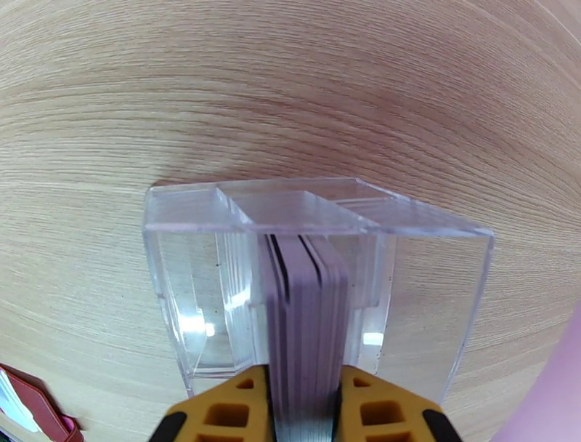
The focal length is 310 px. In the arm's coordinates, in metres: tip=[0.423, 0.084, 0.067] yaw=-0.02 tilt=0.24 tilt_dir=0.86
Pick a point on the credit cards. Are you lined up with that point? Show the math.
Credit cards: at (302, 305)
Going straight down, the gripper lands at: (308, 380)
Offset right in the image ≈ -0.005 m
Offset up in the image ≈ 0.041 m
Image right, in the arm's axes = (cos(yaw), sin(yaw)) = (cos(-0.02), sin(-0.02)) = (1.000, -0.020)
Image up, in the arm's axes = (-sin(yaw), cos(yaw)) = (0.020, 1.000)
Move = offset right × image right + offset up × image up = -0.005 × (1.000, -0.020) + 0.041 × (0.020, 1.000) = (-0.004, 0.041) m
Goal = tip + move = (0.423, 0.084) + (-0.004, 0.041) = (0.419, 0.125) m
Distance to move = √((-0.004)² + 0.041²) = 0.041 m
Lined up (within 0.02 m)? 0.041 ≥ 0.02, so no
